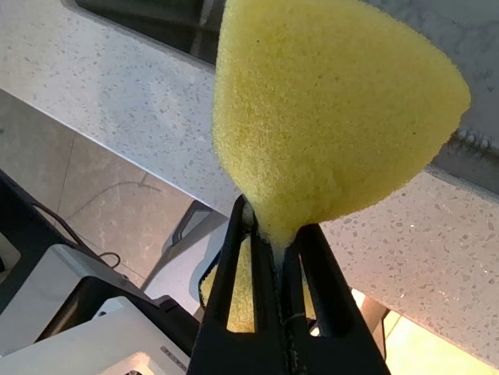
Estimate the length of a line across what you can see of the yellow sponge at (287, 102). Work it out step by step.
True size ≈ 4.9 cm
Endpoints: (215, 147), (410, 28)
Size in pixels = √((410 − 215)² + (147 − 28)²) = 228 px
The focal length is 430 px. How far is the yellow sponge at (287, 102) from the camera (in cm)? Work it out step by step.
Distance = focal length × true size ÷ size in pixels = 430 × 4.9 ÷ 228 = 9.2 cm
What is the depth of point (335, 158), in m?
0.09
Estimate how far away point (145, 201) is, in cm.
152.5
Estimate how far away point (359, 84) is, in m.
0.09
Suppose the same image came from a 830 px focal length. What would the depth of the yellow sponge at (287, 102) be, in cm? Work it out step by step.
Distance = focal length × true size ÷ size in pixels = 830 × 4.9 ÷ 228 = 17.8 cm
